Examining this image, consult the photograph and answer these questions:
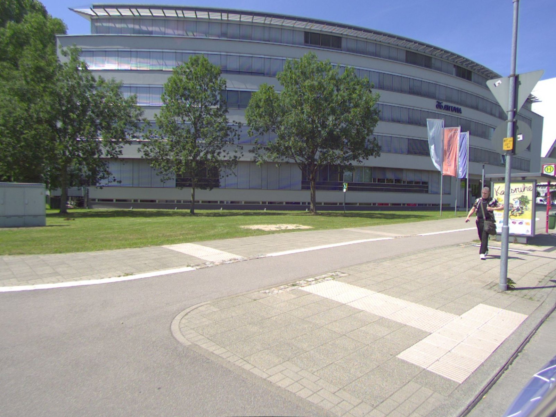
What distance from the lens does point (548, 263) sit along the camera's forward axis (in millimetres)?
8076

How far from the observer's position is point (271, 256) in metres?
8.02

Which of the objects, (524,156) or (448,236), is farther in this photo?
(524,156)

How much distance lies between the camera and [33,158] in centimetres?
2032

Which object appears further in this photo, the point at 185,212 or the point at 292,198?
the point at 292,198

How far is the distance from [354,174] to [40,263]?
33.5m

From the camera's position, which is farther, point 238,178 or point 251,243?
point 238,178

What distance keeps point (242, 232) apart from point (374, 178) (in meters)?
28.9

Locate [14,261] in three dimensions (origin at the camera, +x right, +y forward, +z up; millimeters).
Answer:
(-5320, 6827, -1030)

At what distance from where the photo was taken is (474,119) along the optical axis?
44869mm

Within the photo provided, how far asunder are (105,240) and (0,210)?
254 inches

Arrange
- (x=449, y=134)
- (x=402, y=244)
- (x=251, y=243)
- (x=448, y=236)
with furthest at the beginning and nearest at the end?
(x=449, y=134) > (x=448, y=236) > (x=402, y=244) > (x=251, y=243)

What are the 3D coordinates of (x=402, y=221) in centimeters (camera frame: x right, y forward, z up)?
(694, 1948, -70)

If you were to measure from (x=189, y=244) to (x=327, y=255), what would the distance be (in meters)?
3.72

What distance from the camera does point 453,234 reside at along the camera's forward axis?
1385 cm

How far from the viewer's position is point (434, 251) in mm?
9248

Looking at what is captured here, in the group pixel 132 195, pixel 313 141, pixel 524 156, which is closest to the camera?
pixel 313 141

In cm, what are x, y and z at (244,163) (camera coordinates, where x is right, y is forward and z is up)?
(-329, 3411, 431)

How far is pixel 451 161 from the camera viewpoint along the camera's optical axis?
95.5ft

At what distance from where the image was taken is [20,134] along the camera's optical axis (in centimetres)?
2030

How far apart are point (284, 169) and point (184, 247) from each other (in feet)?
87.7

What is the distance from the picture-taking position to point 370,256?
8.30 meters

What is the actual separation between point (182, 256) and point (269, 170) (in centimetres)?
2731
